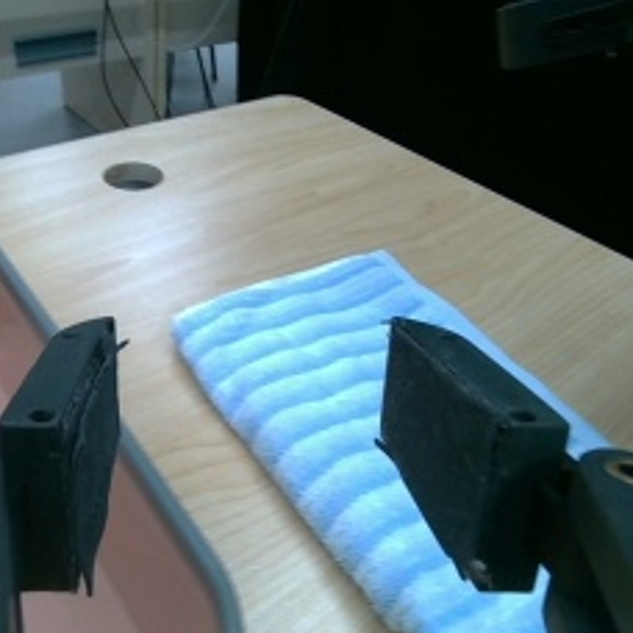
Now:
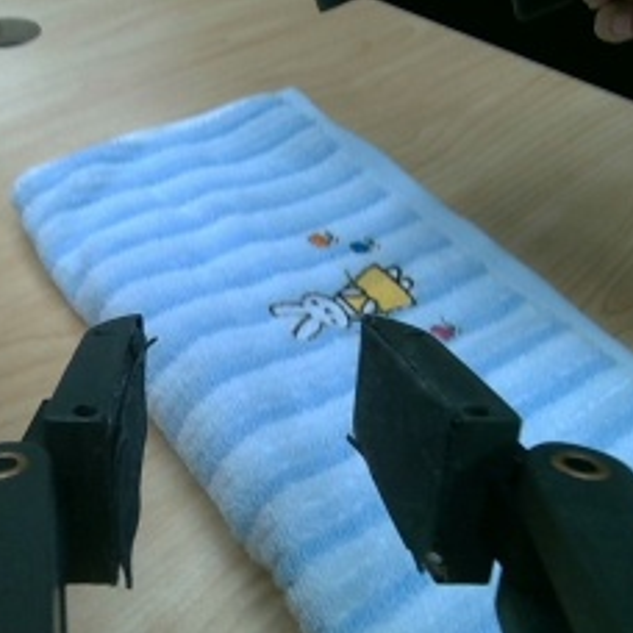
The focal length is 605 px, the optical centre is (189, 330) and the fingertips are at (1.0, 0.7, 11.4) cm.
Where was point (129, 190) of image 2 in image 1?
[264, 330]
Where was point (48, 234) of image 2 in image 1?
[208, 363]
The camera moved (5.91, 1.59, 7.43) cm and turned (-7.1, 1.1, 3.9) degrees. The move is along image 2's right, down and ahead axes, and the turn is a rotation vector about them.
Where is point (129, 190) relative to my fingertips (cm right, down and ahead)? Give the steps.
Same point in image 1: (264, 330)
Lens distortion: small
With the camera's turn undone = (264, 330) rotated by (7.1, -1.1, -3.9) degrees = (250, 250)
Disparity in x = 250 - 129 = 121 px
Pixels from centre = 250 - 189 = 61 px
Depth = (focal length × move right - pixels from centre × move ahead) / disparity = (605 × 5.91 - 61 × 7.43) / 121 = (3575.55 - 453.23) / 121 = 3122.32 / 121 = 25.8 cm
Right of the camera = (x - centre x) × depth / focal length = (129 - 189) × 25.8 / 605 = -2.6 cm
Down from the camera = (y - centre y) × depth / focal length = (190 - 330) × 25.8 / 605 = -6.0 cm
Offset = (right, down, depth) - fingertips = (-2.6, -6.0, 25.8) - (1.0, 0.7, 11.4) = (-3.6, -6.7, 14.4) cm
Between the fingers? no
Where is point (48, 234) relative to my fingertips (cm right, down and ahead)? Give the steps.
Same point in image 1: (208, 363)
Lens distortion: small
With the camera's turn undone = (208, 363) rotated by (7.1, -1.1, -3.9) degrees = (196, 287)
Disparity in x = 196 - 48 = 148 px
Pixels from centre = 196 - 189 = 7 px
Depth = (focal length × move right - pixels from centre × move ahead) / disparity = (605 × 5.91 - 7 × 7.43) / 148 = (3575.55 - 52.01) / 148 = 3523.54 / 148 = 23.8 cm
Right of the camera = (x - centre x) × depth / focal length = (48 - 189) × 23.8 / 605 = -5.5 cm
Down from the camera = (y - centre y) × depth / focal length = (234 - 330) × 23.8 / 605 = -3.8 cm
Offset = (right, down, depth) - fingertips = (-5.5, -3.8, 23.8) - (1.0, 0.7, 11.4) = (-6.5, -4.5, 12.4) cm
Between the fingers? no
